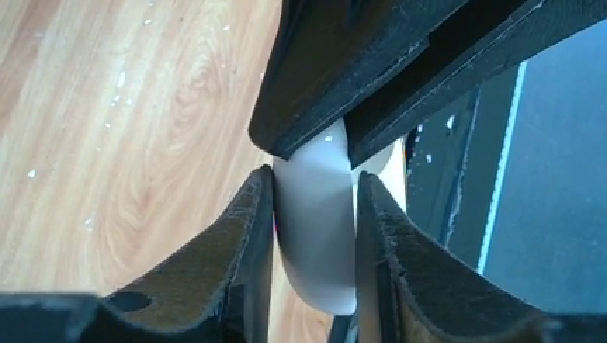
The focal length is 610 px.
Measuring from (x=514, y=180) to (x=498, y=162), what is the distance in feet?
0.115

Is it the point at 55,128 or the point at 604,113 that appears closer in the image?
the point at 55,128

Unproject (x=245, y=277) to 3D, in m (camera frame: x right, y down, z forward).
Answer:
(-0.008, 0.015, 0.090)

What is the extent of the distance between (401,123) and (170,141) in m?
0.260

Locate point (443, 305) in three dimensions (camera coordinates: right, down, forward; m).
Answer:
(0.017, 0.016, 0.076)

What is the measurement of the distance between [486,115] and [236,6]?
283mm

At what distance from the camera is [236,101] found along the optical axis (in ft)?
1.303

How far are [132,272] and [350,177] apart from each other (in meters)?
0.254

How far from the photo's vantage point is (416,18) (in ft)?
0.342

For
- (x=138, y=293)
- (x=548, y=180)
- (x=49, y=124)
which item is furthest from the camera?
(x=548, y=180)

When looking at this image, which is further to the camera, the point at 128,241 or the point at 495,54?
the point at 128,241

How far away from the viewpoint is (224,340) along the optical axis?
2.90 inches

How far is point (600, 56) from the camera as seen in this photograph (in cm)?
71.4

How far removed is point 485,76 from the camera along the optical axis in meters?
0.123

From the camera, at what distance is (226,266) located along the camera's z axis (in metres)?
0.090

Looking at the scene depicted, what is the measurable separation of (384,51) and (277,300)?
0.336 meters

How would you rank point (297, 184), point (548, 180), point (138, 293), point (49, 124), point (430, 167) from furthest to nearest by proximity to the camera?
point (548, 180) → point (430, 167) → point (49, 124) → point (297, 184) → point (138, 293)

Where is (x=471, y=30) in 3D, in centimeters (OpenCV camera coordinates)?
(3.2, -2.7, 11.3)

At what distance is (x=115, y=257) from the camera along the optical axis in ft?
1.159

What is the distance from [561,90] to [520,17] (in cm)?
60.6

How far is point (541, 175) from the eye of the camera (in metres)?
0.635

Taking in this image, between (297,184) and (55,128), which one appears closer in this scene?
(297,184)

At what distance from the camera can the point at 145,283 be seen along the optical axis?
8.6 cm
